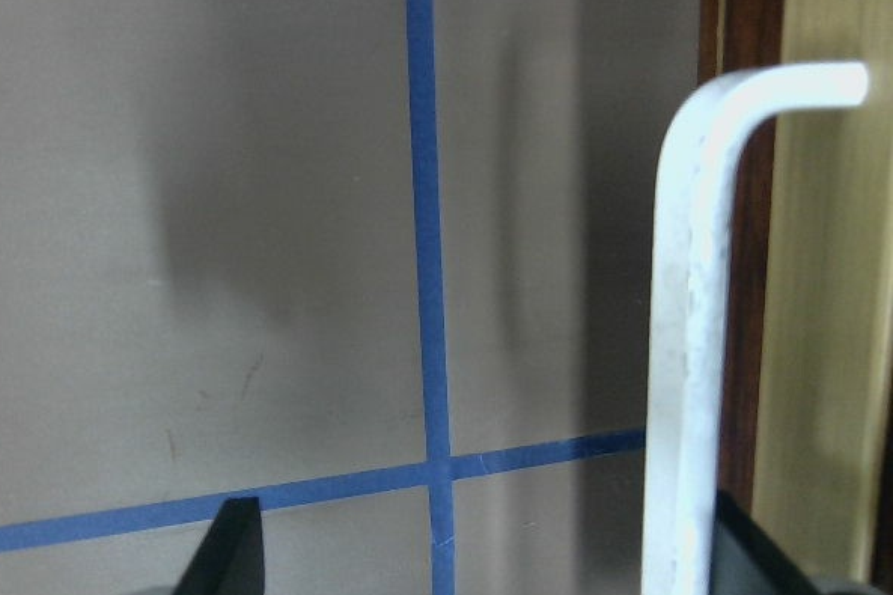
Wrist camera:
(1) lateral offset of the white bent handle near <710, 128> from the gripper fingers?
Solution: For the white bent handle near <710, 128>: 1.7in right.
